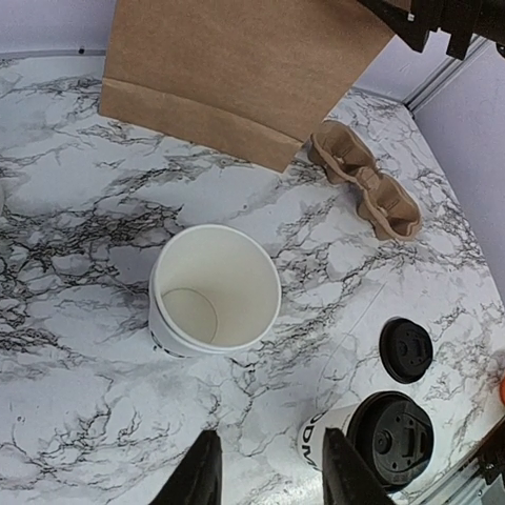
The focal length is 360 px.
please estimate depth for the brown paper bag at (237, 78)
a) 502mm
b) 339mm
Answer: b
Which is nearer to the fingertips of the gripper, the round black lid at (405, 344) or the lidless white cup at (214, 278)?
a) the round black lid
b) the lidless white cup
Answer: b
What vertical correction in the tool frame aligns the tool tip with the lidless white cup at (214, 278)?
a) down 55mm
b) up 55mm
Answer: a
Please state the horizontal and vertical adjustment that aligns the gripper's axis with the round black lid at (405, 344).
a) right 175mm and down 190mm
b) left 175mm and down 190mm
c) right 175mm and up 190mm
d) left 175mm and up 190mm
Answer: a
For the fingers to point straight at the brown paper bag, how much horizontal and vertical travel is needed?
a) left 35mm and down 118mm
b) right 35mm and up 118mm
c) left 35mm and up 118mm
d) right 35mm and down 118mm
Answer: c
